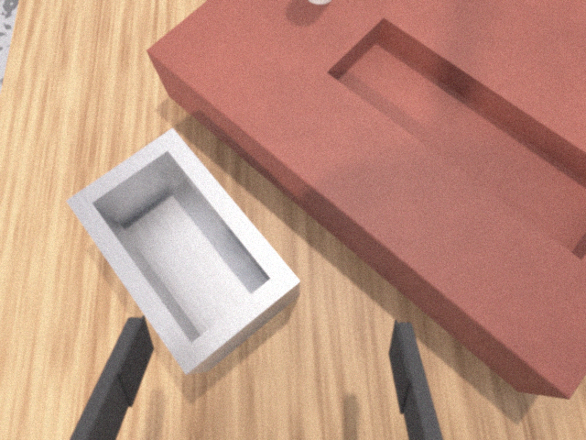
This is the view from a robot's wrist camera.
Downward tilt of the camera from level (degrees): 72
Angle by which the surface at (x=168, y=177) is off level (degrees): 90
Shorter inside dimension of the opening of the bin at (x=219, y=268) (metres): 0.04
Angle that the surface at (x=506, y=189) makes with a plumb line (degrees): 90
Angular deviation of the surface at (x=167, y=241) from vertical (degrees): 90
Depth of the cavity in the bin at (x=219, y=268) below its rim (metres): 0.03
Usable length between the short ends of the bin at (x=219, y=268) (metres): 0.07
